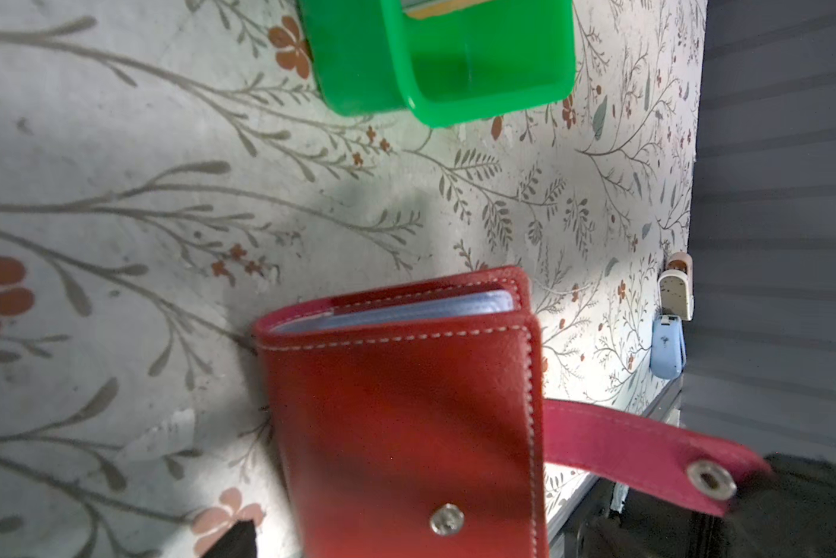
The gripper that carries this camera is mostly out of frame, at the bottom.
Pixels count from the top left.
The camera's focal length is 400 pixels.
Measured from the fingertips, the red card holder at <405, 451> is 2 cm away.
